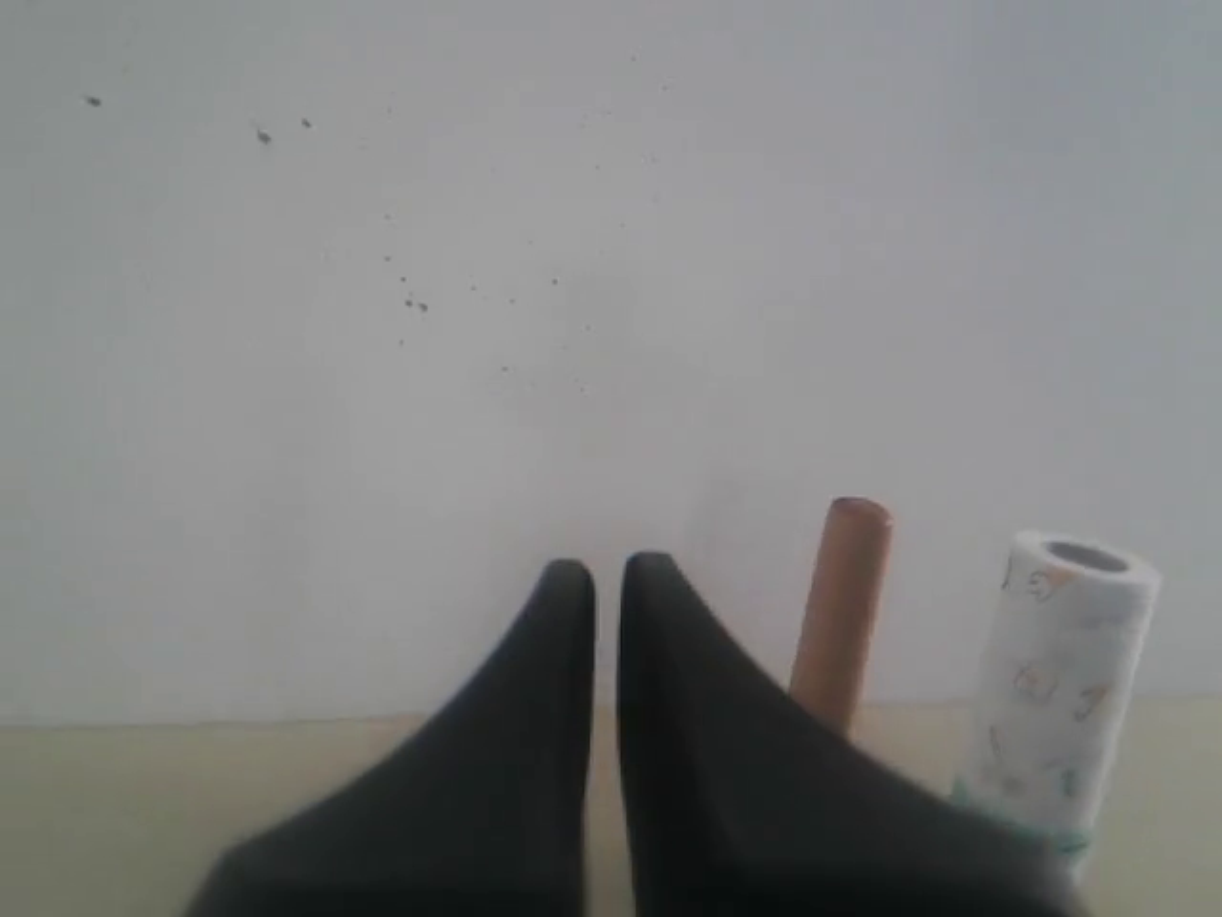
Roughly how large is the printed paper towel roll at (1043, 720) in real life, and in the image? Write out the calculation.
Physical size ≈ 17.6 cm
Edges: (1016, 825), (1091, 542)
Size in pixels = √((1091 - 1016)² + (825 - 542)²) = 293 px
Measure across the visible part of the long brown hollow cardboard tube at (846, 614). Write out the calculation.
Physical size ≈ 2.4 cm
Edges: (806, 605), (873, 620)
Size in pixels = √((873 - 806)² + (620 - 605)²) = 69 px
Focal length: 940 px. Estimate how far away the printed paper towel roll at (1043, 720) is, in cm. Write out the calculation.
Distance from the camera = focal length · physical size / size in pixels = 940 · 17.6 / 293 = 56.5 cm
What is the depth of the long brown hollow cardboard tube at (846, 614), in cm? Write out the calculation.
Distance from the camera = focal length · physical size / size in pixels = 940 · 2.4 / 69 = 32.7 cm
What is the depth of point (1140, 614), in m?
0.54
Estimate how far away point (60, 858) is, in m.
0.53
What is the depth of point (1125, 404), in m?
0.81
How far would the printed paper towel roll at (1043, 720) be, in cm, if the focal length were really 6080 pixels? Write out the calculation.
Distance from the camera = focal length · physical size / size in pixels = 6080 · 17.6 / 293 = 365.2 cm
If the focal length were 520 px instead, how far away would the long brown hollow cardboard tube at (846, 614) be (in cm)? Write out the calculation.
Distance from the camera = focal length · physical size / size in pixels = 520 · 2.4 / 69 = 18.1 cm
